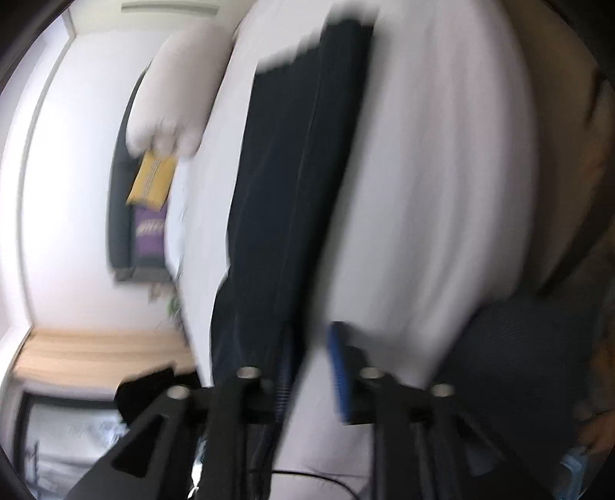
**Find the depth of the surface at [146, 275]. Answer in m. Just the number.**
1.950

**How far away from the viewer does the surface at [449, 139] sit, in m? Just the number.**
0.092

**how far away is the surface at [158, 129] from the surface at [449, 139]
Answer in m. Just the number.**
1.079

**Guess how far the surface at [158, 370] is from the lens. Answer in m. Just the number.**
1.468

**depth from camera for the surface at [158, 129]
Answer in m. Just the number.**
0.737

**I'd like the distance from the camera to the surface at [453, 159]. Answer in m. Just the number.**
0.091

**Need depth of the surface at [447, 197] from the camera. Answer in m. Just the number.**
0.096

